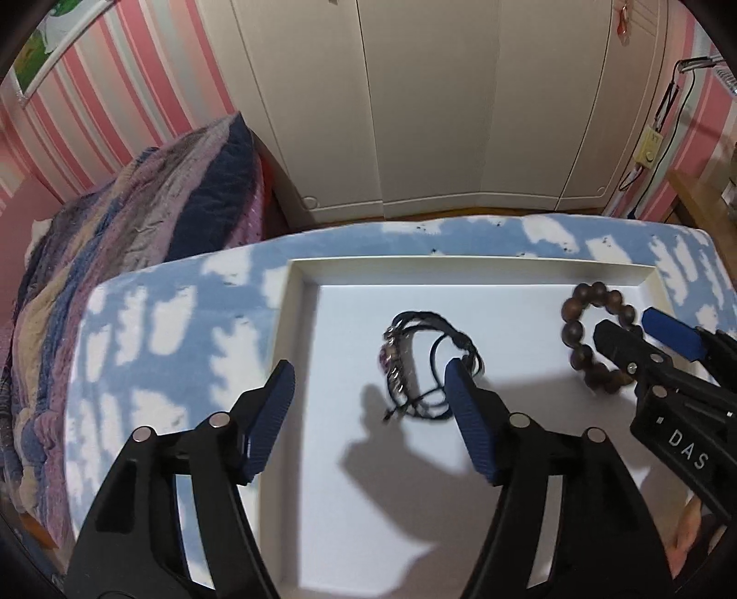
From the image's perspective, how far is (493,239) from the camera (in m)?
0.222

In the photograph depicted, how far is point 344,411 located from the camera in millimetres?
171

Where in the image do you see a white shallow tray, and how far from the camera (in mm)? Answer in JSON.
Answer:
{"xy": [300, 295], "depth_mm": 201}

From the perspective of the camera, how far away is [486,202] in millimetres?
1070

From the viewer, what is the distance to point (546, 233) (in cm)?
22.1

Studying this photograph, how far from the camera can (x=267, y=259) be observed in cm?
23.4

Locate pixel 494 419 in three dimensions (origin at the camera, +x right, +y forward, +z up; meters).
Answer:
(0.038, 0.075, -0.038)

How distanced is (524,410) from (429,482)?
3.05 inches

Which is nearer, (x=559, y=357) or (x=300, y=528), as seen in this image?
(x=300, y=528)

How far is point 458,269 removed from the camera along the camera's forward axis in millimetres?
188

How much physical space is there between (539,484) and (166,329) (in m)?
0.276

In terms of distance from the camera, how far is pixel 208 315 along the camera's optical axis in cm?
21.2

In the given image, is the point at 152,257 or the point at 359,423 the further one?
the point at 152,257

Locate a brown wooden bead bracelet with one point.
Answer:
(594, 332)

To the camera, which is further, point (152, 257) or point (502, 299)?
point (152, 257)

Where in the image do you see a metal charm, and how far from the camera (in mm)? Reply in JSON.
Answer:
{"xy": [394, 364], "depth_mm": 167}

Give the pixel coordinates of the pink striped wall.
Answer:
(708, 126)

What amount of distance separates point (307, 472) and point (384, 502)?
0.171 feet

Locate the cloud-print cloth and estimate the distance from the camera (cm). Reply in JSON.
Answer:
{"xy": [152, 332], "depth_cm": 20.9}

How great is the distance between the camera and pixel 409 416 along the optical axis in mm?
165

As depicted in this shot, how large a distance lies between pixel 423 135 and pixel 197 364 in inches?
35.44

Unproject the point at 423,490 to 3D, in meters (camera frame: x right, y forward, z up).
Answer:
(0.033, 0.142, -0.120)
